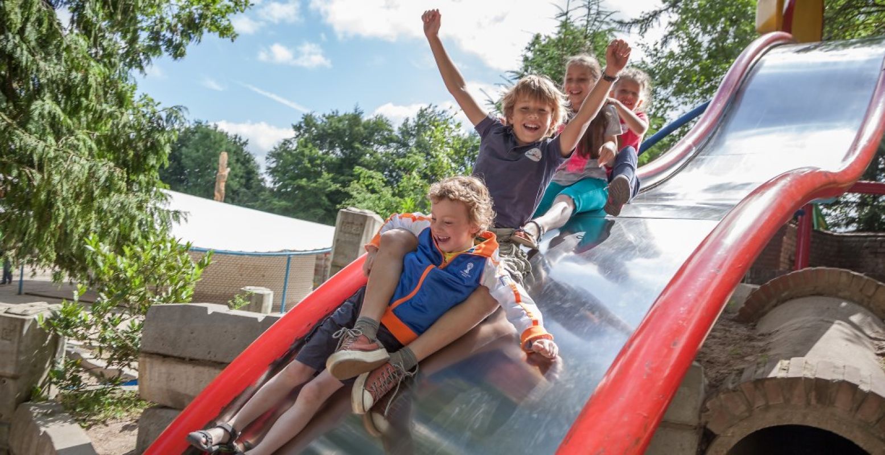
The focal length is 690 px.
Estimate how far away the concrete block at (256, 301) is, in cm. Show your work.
Edges: (239, 292), (273, 292)
Actual span ≈ 29.0 cm
Span in the image = 273 - 239 = 34 px
Distance from the camera = focal length · actual span / span in the image = 690 · 29.0 / 34 = 588.5 cm
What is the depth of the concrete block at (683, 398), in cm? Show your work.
Edges: (700, 364), (672, 423)
Actual span ≈ 24.5 cm
Span in the image = √((700 - 672)² + (423 - 364)²) = 65 px
Distance from the camera = focal length · actual span / span in the image = 690 · 24.5 / 65 = 260.1 cm
